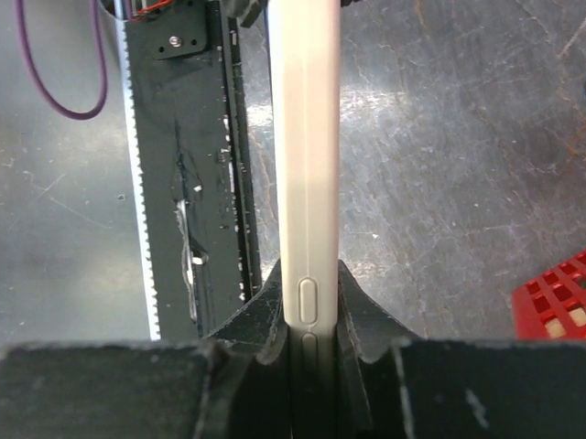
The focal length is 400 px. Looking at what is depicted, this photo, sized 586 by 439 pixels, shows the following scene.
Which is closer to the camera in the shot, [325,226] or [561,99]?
[325,226]

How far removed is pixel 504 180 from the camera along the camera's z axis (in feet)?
1.11

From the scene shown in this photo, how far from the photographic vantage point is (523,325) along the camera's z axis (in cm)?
24.5

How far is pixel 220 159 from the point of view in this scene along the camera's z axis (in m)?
0.43

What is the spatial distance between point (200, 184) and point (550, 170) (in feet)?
1.12

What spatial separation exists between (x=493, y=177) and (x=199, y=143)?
30.0cm

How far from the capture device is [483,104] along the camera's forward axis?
0.34 meters

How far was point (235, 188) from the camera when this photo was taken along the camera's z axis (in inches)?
16.85

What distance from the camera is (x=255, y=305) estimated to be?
9.8 cm

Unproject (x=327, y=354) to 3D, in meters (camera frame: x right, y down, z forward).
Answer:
(0.008, 0.031, 0.089)

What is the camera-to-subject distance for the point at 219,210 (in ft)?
1.43

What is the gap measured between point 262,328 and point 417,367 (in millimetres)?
54

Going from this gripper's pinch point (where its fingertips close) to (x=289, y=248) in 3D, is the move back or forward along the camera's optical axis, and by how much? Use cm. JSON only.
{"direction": "back", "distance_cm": 7.0}

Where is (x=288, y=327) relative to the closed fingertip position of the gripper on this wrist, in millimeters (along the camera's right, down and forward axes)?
(-9, 6, -62)

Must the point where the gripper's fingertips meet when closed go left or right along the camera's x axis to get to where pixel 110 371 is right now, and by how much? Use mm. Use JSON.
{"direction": "left", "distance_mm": 24}

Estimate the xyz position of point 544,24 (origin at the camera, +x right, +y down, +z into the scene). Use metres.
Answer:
(0.212, -0.165, 0.316)

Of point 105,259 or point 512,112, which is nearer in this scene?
point 512,112

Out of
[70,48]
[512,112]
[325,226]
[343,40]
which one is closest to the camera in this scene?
[325,226]

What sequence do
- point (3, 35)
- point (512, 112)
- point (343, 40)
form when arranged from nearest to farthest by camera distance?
point (512, 112) < point (343, 40) < point (3, 35)

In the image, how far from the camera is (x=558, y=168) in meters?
0.32

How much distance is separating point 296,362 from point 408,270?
0.30 meters

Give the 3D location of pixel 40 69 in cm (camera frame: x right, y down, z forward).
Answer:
(-30.8, -18.5, 50.1)

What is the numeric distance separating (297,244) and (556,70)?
35.0 cm

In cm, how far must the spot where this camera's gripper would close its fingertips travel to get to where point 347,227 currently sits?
24.5

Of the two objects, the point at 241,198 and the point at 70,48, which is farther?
the point at 70,48

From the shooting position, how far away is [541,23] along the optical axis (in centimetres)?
31.7

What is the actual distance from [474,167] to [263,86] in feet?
0.73
